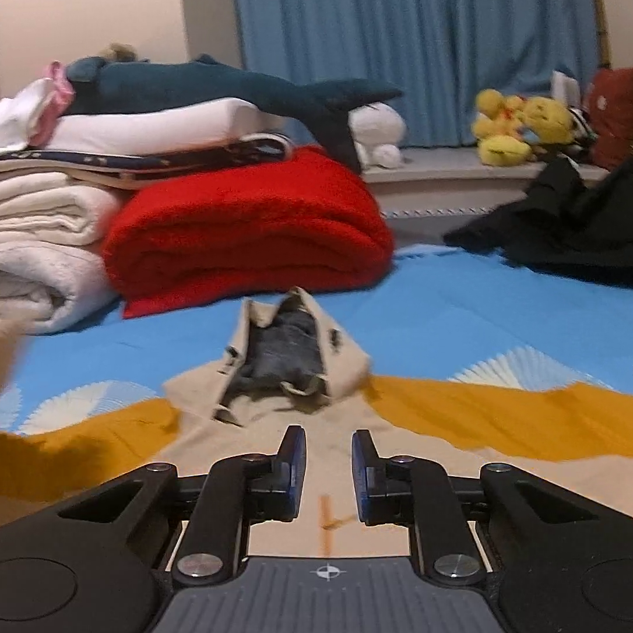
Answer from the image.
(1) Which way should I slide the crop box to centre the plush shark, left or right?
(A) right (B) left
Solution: (B)
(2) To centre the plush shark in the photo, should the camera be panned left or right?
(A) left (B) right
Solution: (A)
